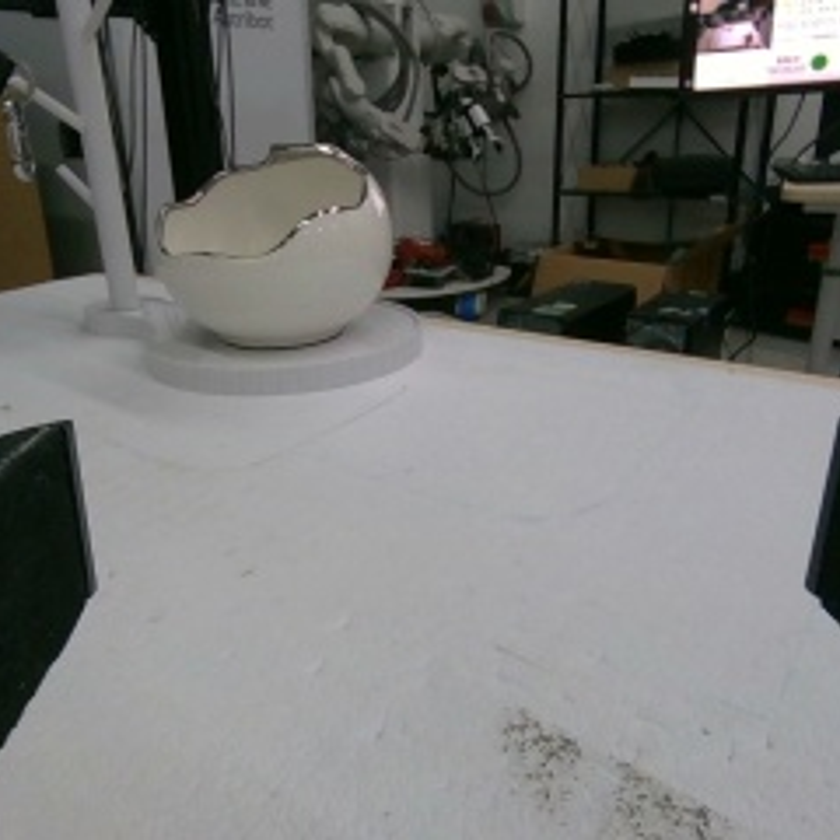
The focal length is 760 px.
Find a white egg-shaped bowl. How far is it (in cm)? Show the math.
Pixel: (299, 292)
Endpoints: (186, 310), (379, 191)
Span in pixels = √((379 − 186)² + (310 − 191)²) = 227 px
Actual span ≈ 12.3 cm
Distance = focal length × actual span ÷ span in pixels = 760 × 12.3 ÷ 227 = 41.2 cm
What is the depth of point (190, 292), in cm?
40.9
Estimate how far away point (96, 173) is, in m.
0.499
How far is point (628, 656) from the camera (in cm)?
19.5
